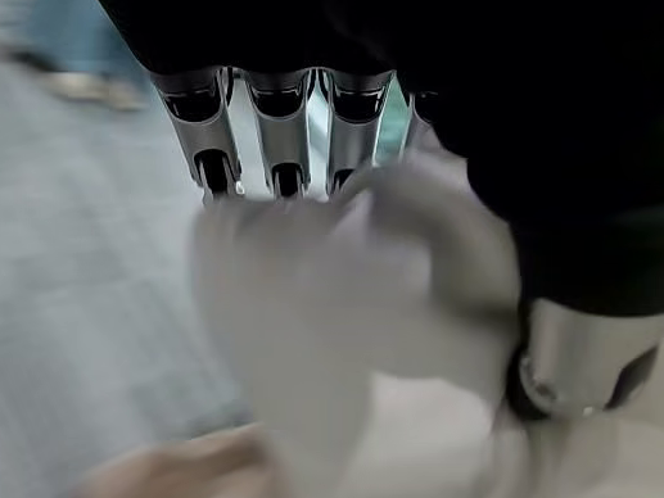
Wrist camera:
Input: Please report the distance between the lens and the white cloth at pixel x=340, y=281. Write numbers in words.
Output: Ten centimetres.
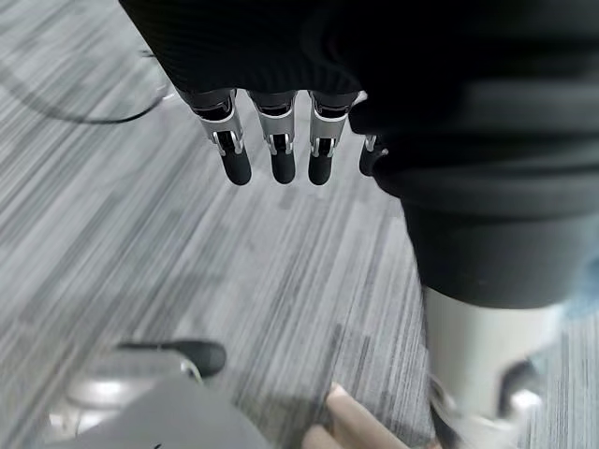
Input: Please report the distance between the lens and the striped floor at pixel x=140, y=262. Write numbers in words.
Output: Fifty-nine centimetres.
